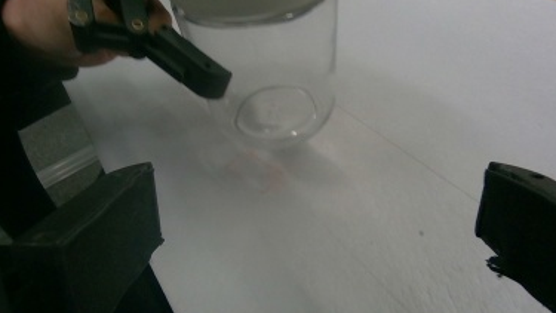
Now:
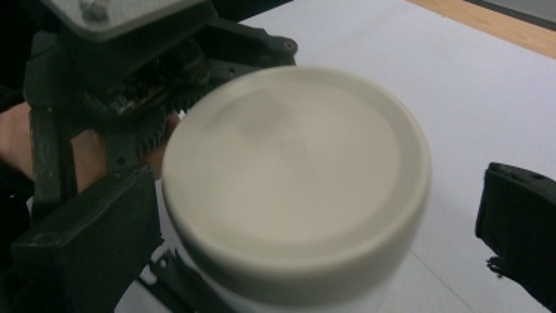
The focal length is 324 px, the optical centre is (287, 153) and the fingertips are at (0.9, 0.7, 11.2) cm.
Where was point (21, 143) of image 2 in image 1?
[34, 10]
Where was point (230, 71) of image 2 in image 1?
out of view
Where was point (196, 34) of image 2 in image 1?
out of view
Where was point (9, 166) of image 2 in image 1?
[21, 43]
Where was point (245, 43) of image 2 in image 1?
out of view
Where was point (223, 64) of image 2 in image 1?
out of view
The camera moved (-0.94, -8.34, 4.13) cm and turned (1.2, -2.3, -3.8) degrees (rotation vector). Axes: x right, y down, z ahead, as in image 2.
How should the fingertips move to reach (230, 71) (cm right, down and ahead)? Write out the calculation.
Match in image 1: out of view, so can't triangulate
Estimated depth ≈ 14.2 cm
Right of the camera = (x − centre x) × depth / focal length = (230 − 287) × 14.2 / 324 = -2.5 cm
Down from the camera = (y − centre y) × depth / focal length = (71 − 153) × 14.2 / 324 = -3.6 cm
Offset = (right, down, depth) − fingertips = (-2.5, -3.6, 14.2) − (0.9, 0.7, 11.2) = (-3.4, -4.3, 3.0) cm
Between the fingers? no
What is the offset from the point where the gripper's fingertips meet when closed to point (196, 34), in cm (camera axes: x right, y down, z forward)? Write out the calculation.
Match in image 1: out of view, so can't triangulate
Estimated depth ≈ 14.1 cm
Right of the camera = (x − centre x) × depth / focal length = (196 − 287) × 14.1 / 324 = -4.0 cm
Down from the camera = (y − centre y) × depth / focal length = (34 − 153) × 14.1 / 324 = -5.2 cm
Offset = (right, down, depth) − fingertips = (-4.0, -5.2, 14.1) − (0.9, 0.7, 11.2) = (-4.9, -5.9, 2.9) cm
Between the fingers? no
